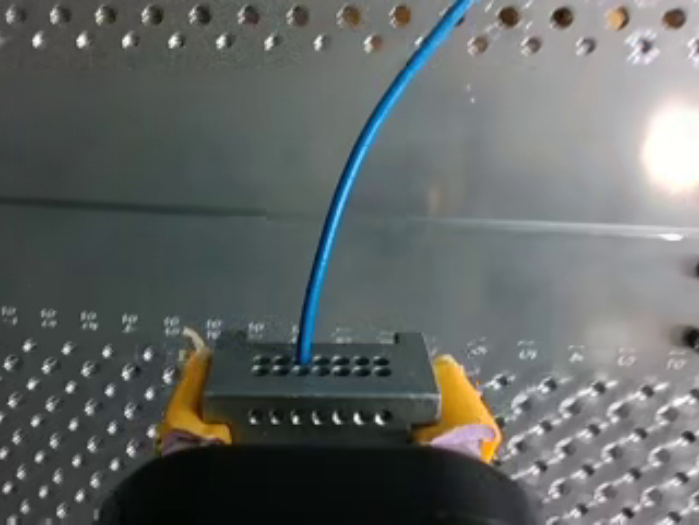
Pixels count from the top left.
In camera coordinates, the spot at pixel (545, 278) has a depth of twenty-eight centimetres.
From the spot at pixel (16, 287) to the spot at pixel (549, 141) it is twenty-four centimetres.
The spot at pixel (682, 364) lies at a distance from the spot at pixel (505, 241) of about nine centimetres.
From the spot at pixel (545, 278) to the spot at pixel (518, 141) it is six centimetres.
The spot at pixel (549, 141) appears at a camera distance of twenty-seven centimetres.
The camera is separated from the spot at pixel (206, 121) by twenty-eight centimetres.
The spot at pixel (505, 241) is at a depth of twenty-eight centimetres.
